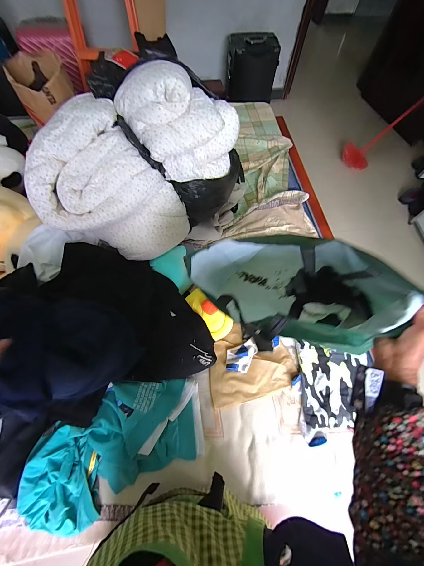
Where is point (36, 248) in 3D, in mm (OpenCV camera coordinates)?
(-473, -93, 656)

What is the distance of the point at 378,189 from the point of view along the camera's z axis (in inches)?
70.86

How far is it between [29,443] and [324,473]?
0.784m

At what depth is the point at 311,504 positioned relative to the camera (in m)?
0.623

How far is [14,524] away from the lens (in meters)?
0.599

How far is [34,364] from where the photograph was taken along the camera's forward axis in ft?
1.677

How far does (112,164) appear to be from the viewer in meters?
0.610

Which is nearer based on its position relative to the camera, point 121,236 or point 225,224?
point 121,236

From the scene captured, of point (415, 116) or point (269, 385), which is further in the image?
point (415, 116)

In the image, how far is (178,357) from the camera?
0.642 meters

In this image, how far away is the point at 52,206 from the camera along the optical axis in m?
0.623

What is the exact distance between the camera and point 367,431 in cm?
34.8

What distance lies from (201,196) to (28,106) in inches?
35.31

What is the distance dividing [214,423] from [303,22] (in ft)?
8.559

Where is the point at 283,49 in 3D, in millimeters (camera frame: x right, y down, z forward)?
(545, -1784, 1867)

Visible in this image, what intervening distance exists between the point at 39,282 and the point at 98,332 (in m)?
0.276

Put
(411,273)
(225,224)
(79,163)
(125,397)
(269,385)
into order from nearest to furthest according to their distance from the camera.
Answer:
(79,163) → (125,397) → (269,385) → (225,224) → (411,273)

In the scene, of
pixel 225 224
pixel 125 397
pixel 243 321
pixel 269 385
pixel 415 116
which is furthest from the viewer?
pixel 415 116

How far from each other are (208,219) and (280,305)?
1.472 feet

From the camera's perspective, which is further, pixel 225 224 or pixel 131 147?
pixel 225 224

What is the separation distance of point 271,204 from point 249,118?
589 millimetres

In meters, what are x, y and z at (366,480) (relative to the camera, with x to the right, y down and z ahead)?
(0.201, 0.256, 0.317)

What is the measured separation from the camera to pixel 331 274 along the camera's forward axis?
582 mm
